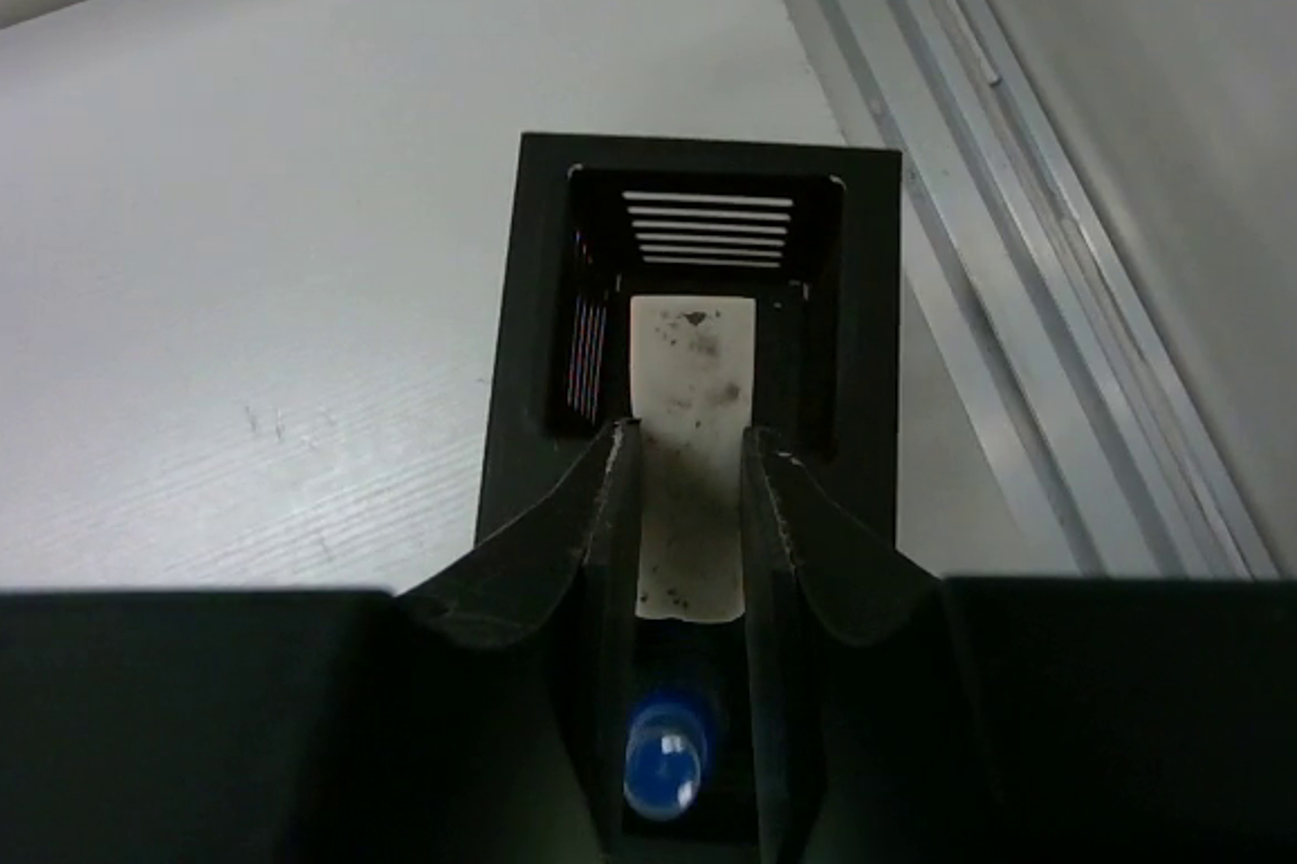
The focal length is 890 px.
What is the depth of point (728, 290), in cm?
34.3
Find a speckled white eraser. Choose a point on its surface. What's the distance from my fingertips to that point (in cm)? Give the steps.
Where the fingertips would meet: at (690, 445), depth ≈ 14.9 cm
Speckled white eraser: at (694, 357), depth ≈ 14.6 cm
Ahead = object depth - fingertip depth = 14.6 - 14.9 = -0.3 cm
Right of the fingertips ≈ 0.1 cm
Down from the fingertips ≈ -1.5 cm
Straight-line distance = √(ahead² + right² + down²) = √((-0.3)² + 0.1² + (-1.5)²) = 1.5 cm
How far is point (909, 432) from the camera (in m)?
0.35
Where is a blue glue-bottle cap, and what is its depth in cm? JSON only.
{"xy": [667, 766], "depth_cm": 19.1}
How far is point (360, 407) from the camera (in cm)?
36.3
